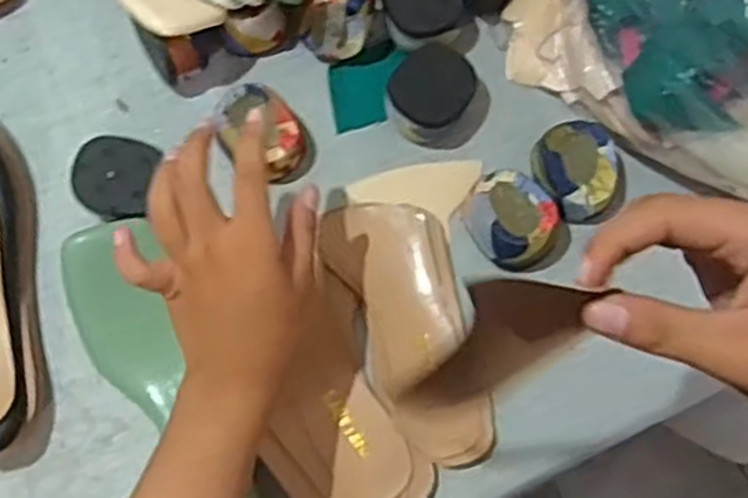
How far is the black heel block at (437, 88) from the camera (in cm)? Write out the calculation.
Endpoints: (437, 42), (437, 148)
Physical size ≈ 7.1 cm
Apparent size = 148 - 42 = 106 px
Focal length ≈ 880 px
Depth = focal length × physical size / apparent size = 880 × 7.1 / 106 = 58.9 cm
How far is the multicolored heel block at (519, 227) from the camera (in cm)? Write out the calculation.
Endpoints: (511, 169), (511, 273)
Physical size ≈ 6.6 cm
Apparent size = 273 - 169 = 104 px
Depth = focal length × physical size / apparent size = 880 × 6.6 / 104 = 55.8 cm
